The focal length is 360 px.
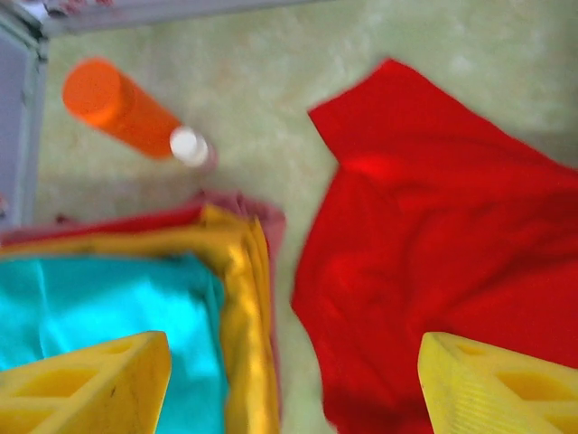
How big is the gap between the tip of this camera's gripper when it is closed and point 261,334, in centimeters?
19.4

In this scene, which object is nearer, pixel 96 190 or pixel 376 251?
pixel 376 251

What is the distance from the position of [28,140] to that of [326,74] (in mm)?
386

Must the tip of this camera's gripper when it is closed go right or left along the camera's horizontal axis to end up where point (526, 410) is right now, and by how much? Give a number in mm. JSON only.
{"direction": "right", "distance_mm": 37}

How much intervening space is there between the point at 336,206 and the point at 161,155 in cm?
18.4

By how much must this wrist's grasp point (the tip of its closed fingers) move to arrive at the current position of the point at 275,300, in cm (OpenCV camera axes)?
(-1.4, 4.9, 23.9)

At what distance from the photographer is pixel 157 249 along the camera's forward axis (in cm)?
26.9

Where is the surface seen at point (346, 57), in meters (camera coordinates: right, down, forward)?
(0.058, -0.160, 0.355)

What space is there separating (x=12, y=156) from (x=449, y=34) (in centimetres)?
52.6

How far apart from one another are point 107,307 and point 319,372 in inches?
7.38

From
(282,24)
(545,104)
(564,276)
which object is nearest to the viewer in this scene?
(564,276)

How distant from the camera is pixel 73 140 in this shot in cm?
39.6

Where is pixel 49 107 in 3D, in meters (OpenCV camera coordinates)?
(-0.279, -0.127, 0.408)

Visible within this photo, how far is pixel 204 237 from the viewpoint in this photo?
26.5cm

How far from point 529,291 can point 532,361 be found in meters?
0.266

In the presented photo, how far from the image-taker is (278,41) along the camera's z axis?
0.371m

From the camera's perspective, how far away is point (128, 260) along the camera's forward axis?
0.853ft

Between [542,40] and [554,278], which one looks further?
[542,40]

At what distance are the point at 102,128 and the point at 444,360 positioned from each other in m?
0.296

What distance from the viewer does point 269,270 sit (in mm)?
319

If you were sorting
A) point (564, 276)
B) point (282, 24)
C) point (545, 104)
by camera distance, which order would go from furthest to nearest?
point (282, 24) > point (545, 104) > point (564, 276)

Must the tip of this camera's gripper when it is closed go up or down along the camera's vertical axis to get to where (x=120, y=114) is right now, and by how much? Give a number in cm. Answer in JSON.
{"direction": "up", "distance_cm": 11.0}

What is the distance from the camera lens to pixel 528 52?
0.326 m

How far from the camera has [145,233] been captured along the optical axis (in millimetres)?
291

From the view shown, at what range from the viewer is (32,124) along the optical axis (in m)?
0.447

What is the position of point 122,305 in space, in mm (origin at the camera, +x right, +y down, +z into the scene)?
(-115, 61, 244)

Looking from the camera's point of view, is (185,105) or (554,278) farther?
(185,105)
